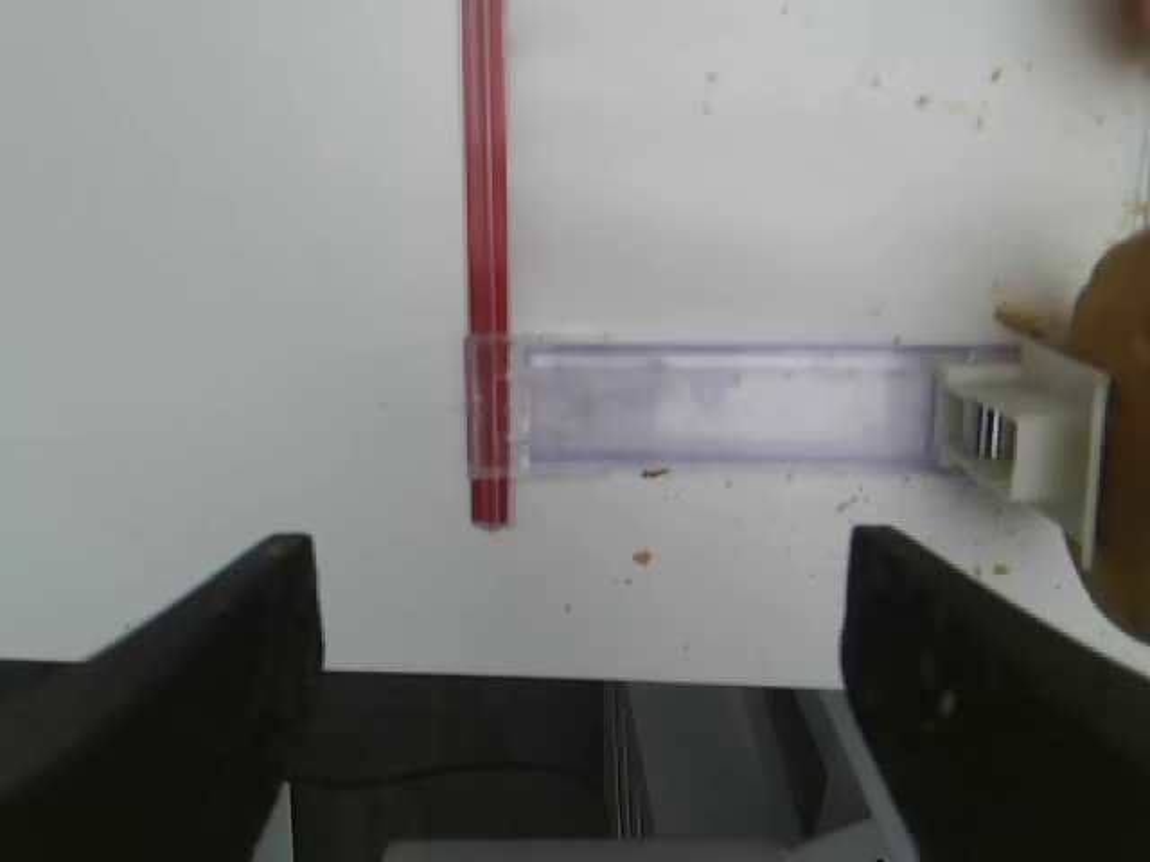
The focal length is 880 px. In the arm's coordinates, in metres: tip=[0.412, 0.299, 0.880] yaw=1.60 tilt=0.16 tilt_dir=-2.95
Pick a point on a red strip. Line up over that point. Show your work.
Red strip: pixel (486, 79)
Spot straight below the gripper: (587, 400)
Offset right in the picture ~ -0.025 m
Offset up in the picture ~ 0.081 m
Picture right, in the arm's axes = (cos(yaw), sin(yaw)) = (cos(1.60), sin(1.60)) = (-0.029, 1.000)
Picture up, in the arm's axes = (-sin(yaw), cos(yaw)) = (-1.000, -0.029)
Move = offset right * picture right + offset up * picture up = -0.025 * (-0.029, 1.000) + 0.081 * (-1.000, -0.029) = (-0.080, -0.027) m
Goal = tip + move = (0.412, 0.299) + (-0.080, -0.027) = (0.332, 0.272) m
Distance to move = sqrt((-0.080)**2 + (-0.027)**2) = 0.084 m
Already lined up (within 0.02 m)? 0.084 >= 0.02, so no
